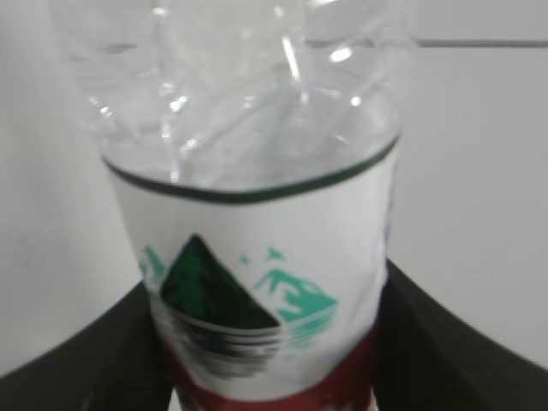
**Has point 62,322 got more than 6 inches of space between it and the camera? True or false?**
True.

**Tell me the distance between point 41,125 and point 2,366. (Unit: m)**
0.127 metres.

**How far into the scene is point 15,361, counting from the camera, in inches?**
8.8 inches.

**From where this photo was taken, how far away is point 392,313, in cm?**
8.8 centimetres.

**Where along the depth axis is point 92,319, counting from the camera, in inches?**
11.0 inches.

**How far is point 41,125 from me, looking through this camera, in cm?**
23.1 centimetres.

